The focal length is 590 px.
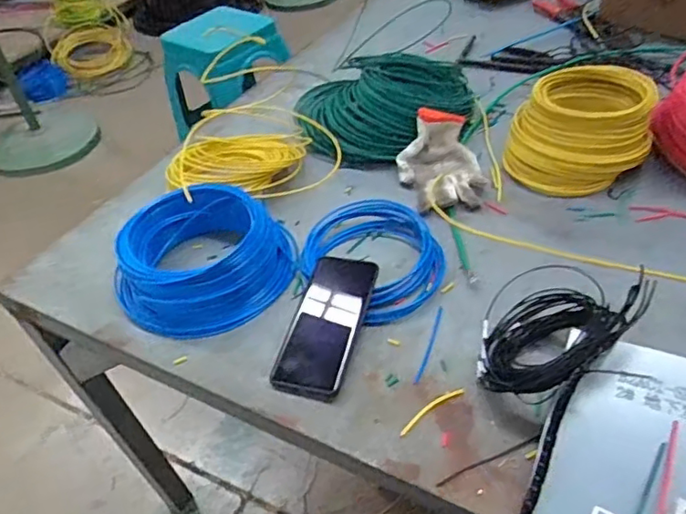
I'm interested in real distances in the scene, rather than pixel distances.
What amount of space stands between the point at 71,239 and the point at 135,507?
0.630m

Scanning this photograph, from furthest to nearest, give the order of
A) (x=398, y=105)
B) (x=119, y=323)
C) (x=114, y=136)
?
(x=114, y=136), (x=398, y=105), (x=119, y=323)

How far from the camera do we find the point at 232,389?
0.622 metres

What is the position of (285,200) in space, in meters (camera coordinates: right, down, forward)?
(-0.080, -0.078, 0.830)

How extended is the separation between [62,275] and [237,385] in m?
0.293

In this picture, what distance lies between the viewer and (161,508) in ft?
3.867

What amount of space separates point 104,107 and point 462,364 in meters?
1.990

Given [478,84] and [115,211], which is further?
[478,84]

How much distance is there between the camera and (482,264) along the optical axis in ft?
2.232

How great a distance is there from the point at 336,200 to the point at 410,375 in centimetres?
30.7

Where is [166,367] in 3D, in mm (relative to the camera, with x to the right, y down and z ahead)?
(-190, 120, 654)

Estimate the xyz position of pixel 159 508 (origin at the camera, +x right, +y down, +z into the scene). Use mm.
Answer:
(-357, 489, 1179)

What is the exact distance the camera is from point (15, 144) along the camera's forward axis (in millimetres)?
2184

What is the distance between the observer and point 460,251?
71.7cm

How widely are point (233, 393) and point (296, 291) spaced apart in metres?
0.141

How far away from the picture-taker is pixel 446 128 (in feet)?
2.776

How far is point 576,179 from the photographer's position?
2.531ft

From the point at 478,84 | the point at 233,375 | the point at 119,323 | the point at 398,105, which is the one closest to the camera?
the point at 233,375

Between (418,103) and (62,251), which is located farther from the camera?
(418,103)

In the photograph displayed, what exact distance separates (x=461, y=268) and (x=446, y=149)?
0.221 meters

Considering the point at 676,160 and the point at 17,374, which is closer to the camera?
the point at 676,160

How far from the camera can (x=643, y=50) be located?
1033 millimetres

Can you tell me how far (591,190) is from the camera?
0.767 meters
